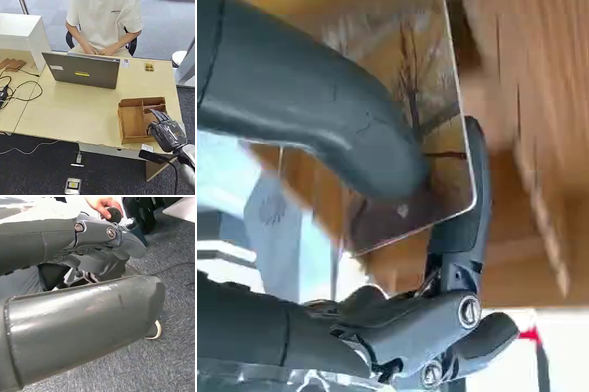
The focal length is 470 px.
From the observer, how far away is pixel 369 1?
14.0 centimetres

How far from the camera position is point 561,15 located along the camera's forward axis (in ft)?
0.57

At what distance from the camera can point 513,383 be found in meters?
3.11

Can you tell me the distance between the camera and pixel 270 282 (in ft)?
4.32

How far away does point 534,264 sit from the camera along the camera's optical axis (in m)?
0.24

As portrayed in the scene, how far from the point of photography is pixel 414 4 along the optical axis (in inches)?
5.42

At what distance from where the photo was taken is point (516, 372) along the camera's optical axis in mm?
3126

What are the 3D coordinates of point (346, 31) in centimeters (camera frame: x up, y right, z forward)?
(4.9, -1.3, 14.3)

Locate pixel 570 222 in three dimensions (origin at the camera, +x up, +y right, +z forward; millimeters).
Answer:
(-14, 95, 242)

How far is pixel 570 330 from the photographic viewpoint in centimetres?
84.9

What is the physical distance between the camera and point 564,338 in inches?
33.49
